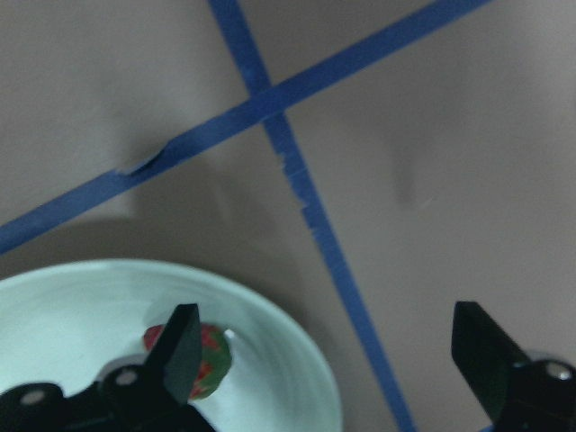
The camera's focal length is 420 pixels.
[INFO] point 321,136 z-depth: 0.174 metres
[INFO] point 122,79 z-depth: 0.153 metres
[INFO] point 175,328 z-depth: 0.127 metres
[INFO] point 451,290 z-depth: 0.214 metres
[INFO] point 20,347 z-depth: 0.171 metres
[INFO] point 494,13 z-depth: 0.169 metres
